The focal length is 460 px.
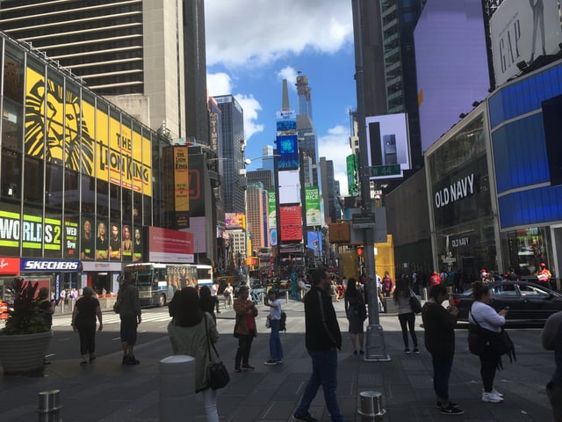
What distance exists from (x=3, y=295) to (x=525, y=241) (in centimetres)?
3329

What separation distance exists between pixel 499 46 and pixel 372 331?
37501mm

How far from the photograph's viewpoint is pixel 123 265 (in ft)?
151

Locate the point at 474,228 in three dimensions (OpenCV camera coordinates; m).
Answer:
(14.46, 1.28, 34.06)

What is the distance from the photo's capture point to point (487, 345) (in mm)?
6133

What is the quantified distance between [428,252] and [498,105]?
767 inches

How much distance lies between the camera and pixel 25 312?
9.38 m

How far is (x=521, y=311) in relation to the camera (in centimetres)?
1413

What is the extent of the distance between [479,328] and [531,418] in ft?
3.97

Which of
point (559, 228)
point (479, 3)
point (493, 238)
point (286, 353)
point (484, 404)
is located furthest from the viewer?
point (479, 3)

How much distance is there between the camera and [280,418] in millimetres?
6023

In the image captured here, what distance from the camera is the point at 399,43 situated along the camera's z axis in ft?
260

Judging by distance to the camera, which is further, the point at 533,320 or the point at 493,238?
the point at 493,238

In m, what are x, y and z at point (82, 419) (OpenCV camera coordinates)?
(-2.71, 2.86, 6.25)

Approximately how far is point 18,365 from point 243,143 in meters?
18.4

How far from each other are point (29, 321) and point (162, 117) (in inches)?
2904

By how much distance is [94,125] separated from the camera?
141 ft

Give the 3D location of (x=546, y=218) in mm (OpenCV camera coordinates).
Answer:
(15641, 439, 26859)

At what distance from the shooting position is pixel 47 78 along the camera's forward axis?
36594mm

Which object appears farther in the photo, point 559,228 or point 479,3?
point 479,3

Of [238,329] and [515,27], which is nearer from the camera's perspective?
[238,329]

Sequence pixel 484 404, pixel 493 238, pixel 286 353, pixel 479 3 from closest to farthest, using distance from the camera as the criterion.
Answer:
pixel 484 404, pixel 286 353, pixel 493 238, pixel 479 3

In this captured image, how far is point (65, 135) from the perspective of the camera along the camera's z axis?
126 ft
